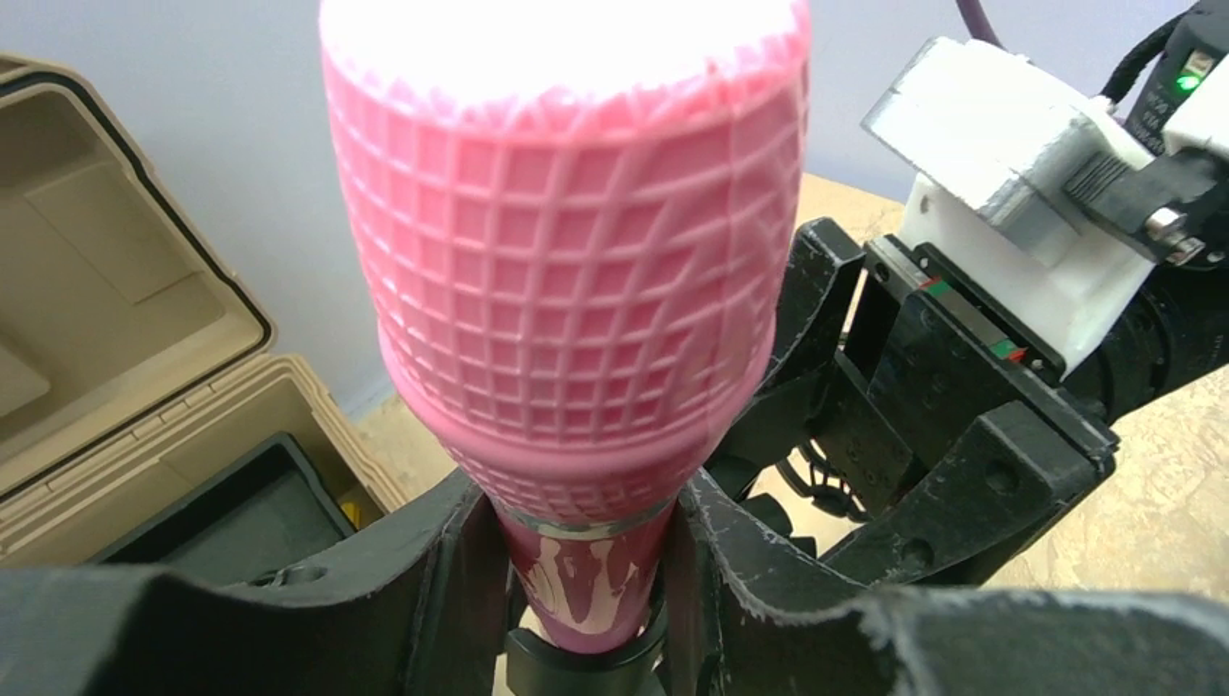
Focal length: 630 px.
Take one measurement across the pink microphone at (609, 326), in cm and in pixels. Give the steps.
Physical size ≈ 4.4 cm
Opposite edges: (378, 326), (773, 326)
Size in pixels = 773 − 378 = 395 px
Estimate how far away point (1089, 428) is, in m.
0.136
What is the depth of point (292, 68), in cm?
49.1
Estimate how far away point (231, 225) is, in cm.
51.1
